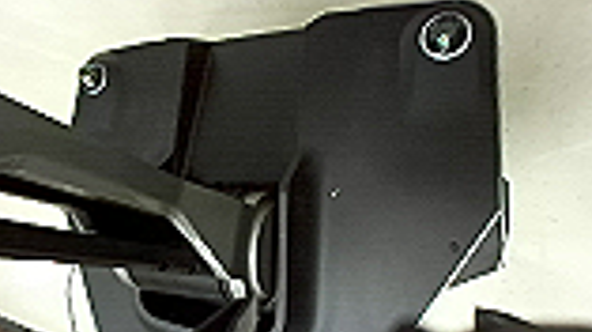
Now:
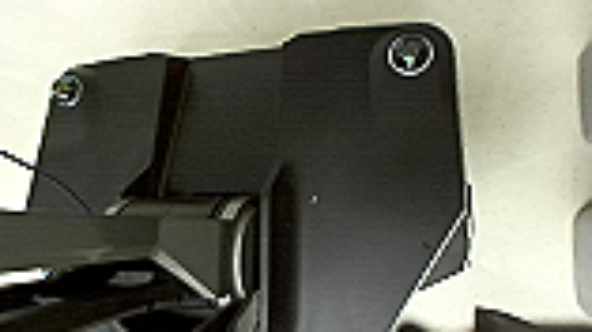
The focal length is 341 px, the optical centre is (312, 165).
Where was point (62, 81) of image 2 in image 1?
[87, 68]
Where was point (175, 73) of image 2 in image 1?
[196, 58]
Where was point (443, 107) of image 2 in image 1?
[481, 95]
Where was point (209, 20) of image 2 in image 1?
out of view
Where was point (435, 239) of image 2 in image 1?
[465, 241]
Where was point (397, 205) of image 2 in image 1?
[425, 203]
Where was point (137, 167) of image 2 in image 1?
[161, 155]
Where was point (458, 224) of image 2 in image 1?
[491, 225]
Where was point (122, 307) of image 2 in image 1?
moved
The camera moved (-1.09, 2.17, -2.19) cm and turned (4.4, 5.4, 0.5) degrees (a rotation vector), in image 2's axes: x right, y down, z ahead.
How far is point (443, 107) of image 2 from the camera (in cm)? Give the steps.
Match in image 1: (481, 95)
Lens distortion: small
Corrected for the turn = (481, 95) rotated by (-4.4, -5.4, -0.5) degrees = (440, 123)
Disparity in y = 123 - 107 = 16 px
Pixels from centre = 123 - 165 = -42 px
Depth = (focal length * move down - pixels from centre * move ahead) / disparity = (341 * 2.17 - (-42) * (-2.19)) / 16 = (739.97 - 91.98) / 16 = 647.99 / 16 = 40.5 cm
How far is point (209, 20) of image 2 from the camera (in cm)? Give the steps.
Match in image 1: out of view, so can't triangulate
Estimated depth ≈ 84.2 cm
